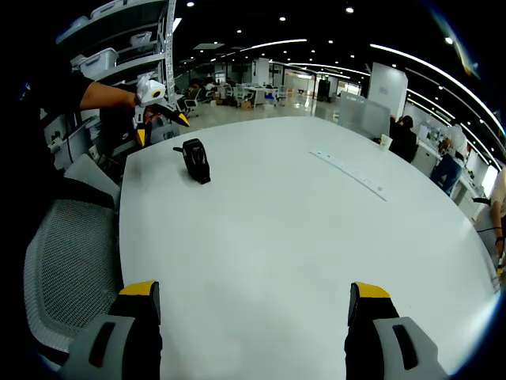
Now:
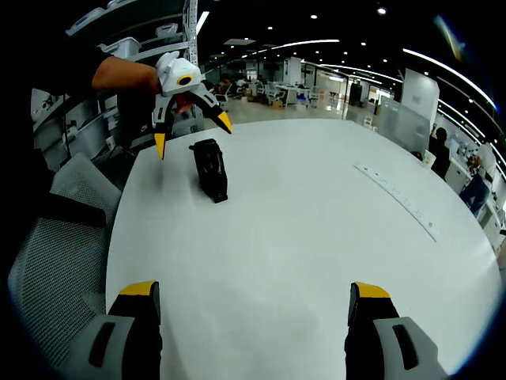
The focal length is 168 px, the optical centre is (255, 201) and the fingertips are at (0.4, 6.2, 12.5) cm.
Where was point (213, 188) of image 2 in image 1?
[200, 174]
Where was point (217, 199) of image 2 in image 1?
[203, 180]
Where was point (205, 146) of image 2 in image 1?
[191, 143]
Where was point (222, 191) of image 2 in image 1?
[206, 174]
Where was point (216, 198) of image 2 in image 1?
[202, 180]
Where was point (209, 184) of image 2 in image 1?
[196, 172]
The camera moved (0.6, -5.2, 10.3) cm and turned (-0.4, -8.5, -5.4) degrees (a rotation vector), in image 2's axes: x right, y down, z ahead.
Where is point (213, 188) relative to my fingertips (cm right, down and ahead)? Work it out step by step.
Same point in image 1: (200, 174)
Lens distortion: too large to triangulate
Depth ≈ 27.6 cm
Right of the camera = (x - centre x) · depth / focal length = (213 - 255) · 27.6 / 168 = -6.9 cm
Down from the camera = (y - centre y) · depth / focal length = (188 - 201) · 27.6 / 168 = -2.1 cm
From the fingertips = (right, down, depth) - fingertips = (-6.9, -2.1, 27.6) - (0.4, 6.2, 12.5) = (-7.3, -8.3, 15.1) cm
Would closing now pinch that exact spot? no
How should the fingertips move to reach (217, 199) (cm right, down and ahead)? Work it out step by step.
Same point in image 1: (203, 180)
Lens distortion: small
With the camera's turn undone = (203, 180) rotated by (0.4, 8.5, 5.4) degrees = (231, 176)
Shift in y = 176 - 199 = -23 px
Pixels from centre = 176 - 201 = -25 px
Depth = (focal length · move down - pixels from centre · move ahead) / shift = (168 · (-5.2) - (-25) · 10.3) / (-23) = (-873.6 - (-257.5)) / (-23) = -616.1 / (-23) = 26.8 cm
Right of the camera = (x - centre x) · depth / focal length = (217 - 255) · 26.8 / 168 = -6.1 cm
Down from the camera = (y - centre y) · depth / focal length = (199 - 201) · 26.8 / 168 = -0.3 cm
From the fingertips = (right, down, depth) - fingertips = (-6.1, -0.3, 26.8) - (0.4, 6.2, 12.5) = (-6.5, -6.5, 14.3) cm
Would closing now pinch that exact spot? no
